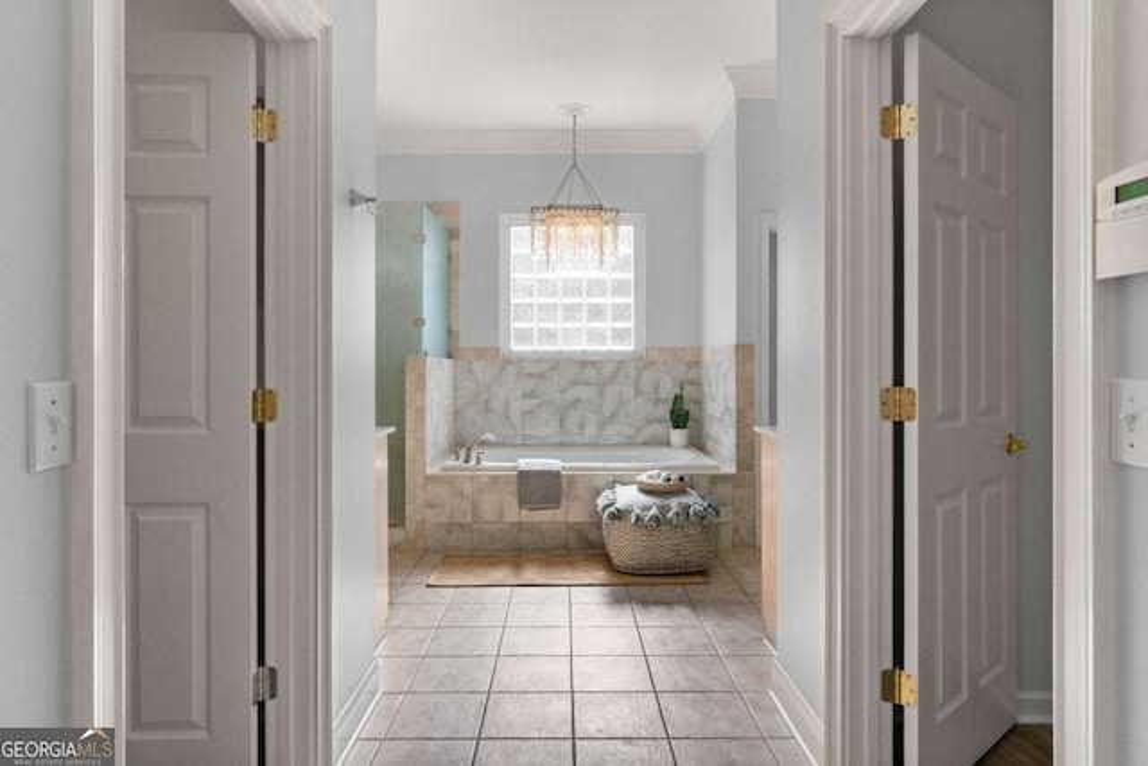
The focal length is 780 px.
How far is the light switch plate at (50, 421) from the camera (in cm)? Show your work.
Endpoints: (50, 381), (50, 470)
True span ≈ 10.9 cm
Span in the image = 470 - 381 = 89 px
Depth = focal length · true span / span in the image = 780 · 10.9 / 89 = 95.5 cm
